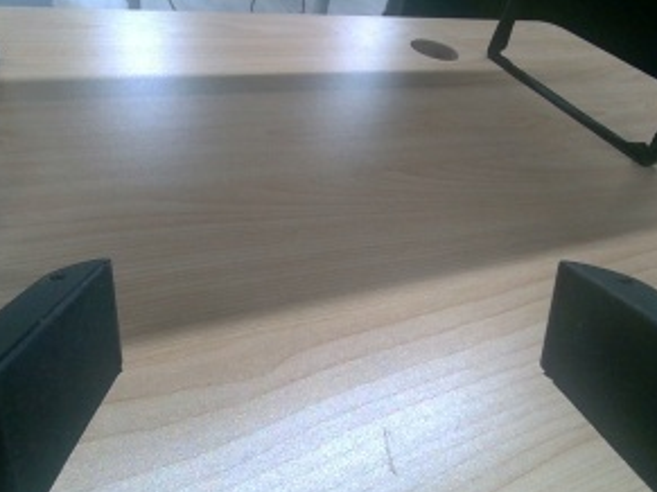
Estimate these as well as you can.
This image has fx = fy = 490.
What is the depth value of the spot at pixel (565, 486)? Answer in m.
around 0.159 meters
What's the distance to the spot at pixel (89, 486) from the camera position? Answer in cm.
around 12.8 centimeters
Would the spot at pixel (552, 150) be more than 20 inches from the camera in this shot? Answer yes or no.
no
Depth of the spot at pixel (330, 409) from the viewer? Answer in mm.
around 162 millimeters
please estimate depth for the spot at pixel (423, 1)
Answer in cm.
around 156.2 centimeters
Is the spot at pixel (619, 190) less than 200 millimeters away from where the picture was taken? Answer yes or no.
no
